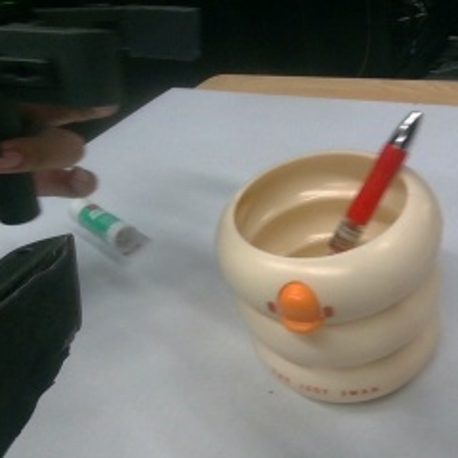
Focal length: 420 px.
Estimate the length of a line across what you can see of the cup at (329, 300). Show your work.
True size ≈ 12.4 cm
Endpoints: (329, 151), (329, 401)
Size in the image = 401 - 151 = 250 px
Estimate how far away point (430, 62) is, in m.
1.84
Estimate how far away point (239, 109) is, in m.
0.54
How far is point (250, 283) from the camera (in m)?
0.17
